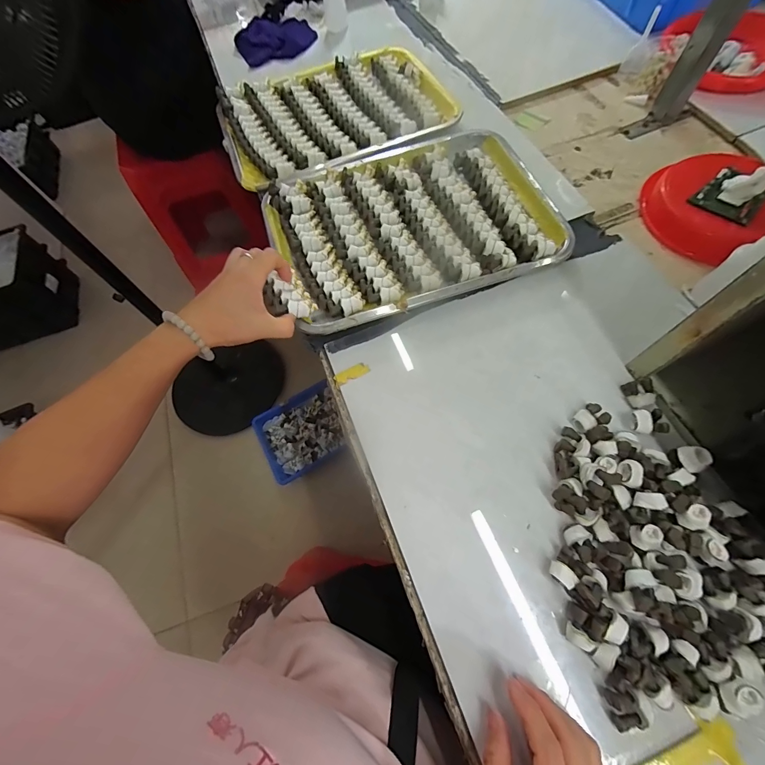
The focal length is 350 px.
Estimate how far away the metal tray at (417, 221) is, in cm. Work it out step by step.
Endpoints: (265, 298), (558, 209)
Real size ≈ 39.3 cm
Apparent size = √((558 − 265)² + (298 − 209)²) = 306 px
Depth = focal length × real size / apparent size = 350 × 39.3 / 306 = 45.0 cm
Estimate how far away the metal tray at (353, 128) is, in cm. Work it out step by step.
Endpoints: (227, 149), (438, 81)
Real size ≈ 35.0 cm
Apparent size = √((438 − 227)² + (149 − 81)²) = 222 px
Depth = focal length × real size / apparent size = 350 × 35.0 / 222 = 55.2 cm
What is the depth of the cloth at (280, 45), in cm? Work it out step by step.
Endpoints: (237, 50), (316, 31)
Real size ≈ 16.1 cm
Apparent size = √((316 − 237)² + (50 − 31)²) = 81 px
Depth = focal length × real size / apparent size = 350 × 16.1 / 81 = 69.6 cm
